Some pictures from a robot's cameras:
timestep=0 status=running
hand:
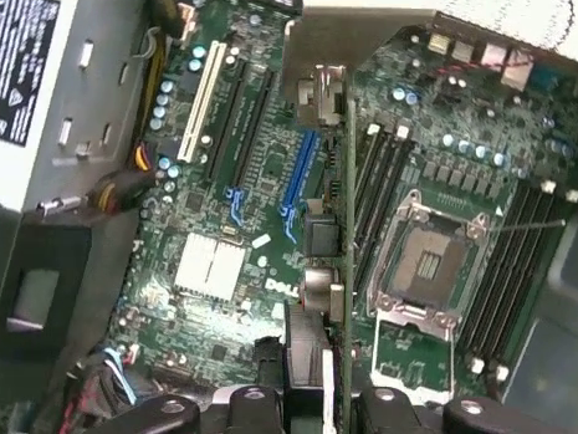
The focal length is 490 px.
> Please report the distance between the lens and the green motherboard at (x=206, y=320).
37.3 cm
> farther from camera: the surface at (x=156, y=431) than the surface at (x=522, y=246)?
no
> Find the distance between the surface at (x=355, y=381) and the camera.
12.0 cm
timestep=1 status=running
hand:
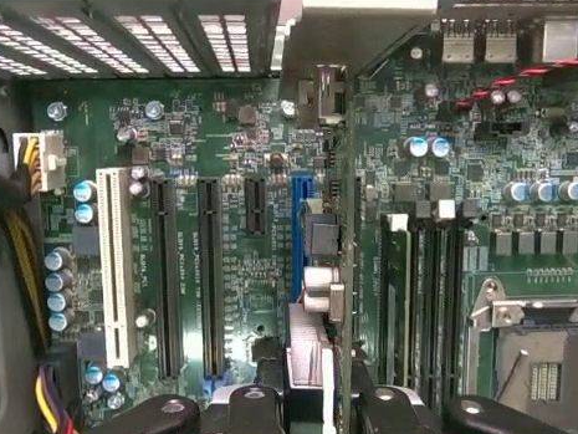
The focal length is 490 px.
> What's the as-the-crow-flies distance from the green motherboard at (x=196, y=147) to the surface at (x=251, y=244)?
4.9 cm
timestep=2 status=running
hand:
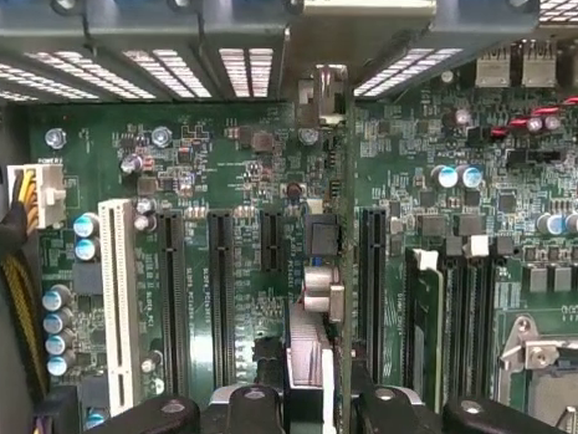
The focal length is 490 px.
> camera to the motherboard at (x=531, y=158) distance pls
19.2 cm
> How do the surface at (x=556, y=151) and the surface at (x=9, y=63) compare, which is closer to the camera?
the surface at (x=9, y=63)
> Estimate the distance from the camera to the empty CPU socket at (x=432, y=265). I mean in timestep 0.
37.5 cm
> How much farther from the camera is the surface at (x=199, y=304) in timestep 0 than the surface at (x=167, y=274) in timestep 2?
17.2 cm
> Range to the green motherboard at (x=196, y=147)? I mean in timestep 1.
21.4 cm
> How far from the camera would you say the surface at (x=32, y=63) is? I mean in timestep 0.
20.6 cm
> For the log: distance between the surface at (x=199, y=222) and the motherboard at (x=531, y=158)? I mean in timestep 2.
13.4 cm
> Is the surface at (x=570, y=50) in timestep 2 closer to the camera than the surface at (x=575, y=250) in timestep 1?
yes
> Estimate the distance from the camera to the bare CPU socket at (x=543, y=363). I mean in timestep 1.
23.4 cm
